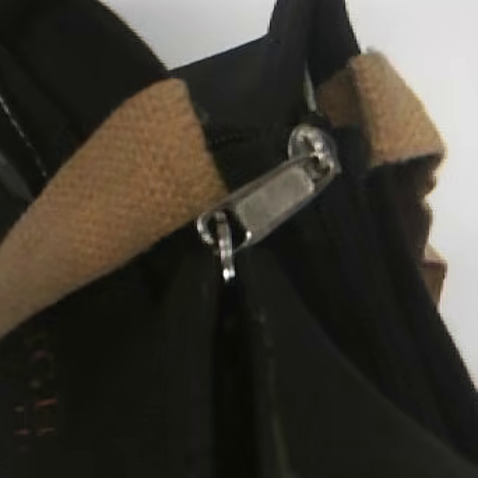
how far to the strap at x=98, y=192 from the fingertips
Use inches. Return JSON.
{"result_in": 1.2}
